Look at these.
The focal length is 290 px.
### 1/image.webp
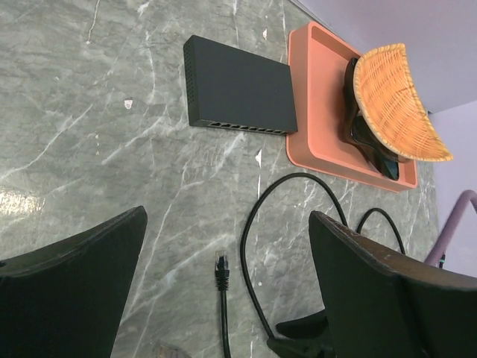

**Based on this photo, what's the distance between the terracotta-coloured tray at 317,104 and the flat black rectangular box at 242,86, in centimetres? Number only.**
15.9

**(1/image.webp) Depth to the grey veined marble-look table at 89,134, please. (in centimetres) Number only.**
27.0

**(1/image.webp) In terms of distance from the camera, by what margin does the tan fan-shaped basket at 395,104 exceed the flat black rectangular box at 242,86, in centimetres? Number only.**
16.5

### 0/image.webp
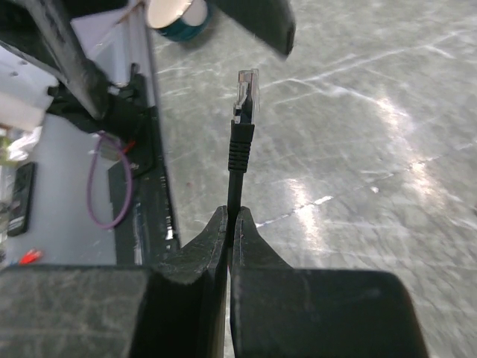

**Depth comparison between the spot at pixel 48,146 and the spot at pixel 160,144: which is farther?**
spot at pixel 48,146

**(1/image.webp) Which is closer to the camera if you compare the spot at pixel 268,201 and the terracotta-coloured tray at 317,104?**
spot at pixel 268,201

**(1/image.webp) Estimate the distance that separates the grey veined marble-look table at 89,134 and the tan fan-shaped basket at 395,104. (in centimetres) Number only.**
50.5

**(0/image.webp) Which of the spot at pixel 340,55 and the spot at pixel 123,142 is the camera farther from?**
spot at pixel 123,142

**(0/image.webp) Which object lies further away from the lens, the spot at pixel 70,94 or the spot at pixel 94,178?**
spot at pixel 94,178

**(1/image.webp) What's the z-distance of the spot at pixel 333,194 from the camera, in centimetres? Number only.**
47.5

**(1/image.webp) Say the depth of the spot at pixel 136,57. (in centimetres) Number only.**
30.9

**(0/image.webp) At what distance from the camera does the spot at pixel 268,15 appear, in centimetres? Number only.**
11.2

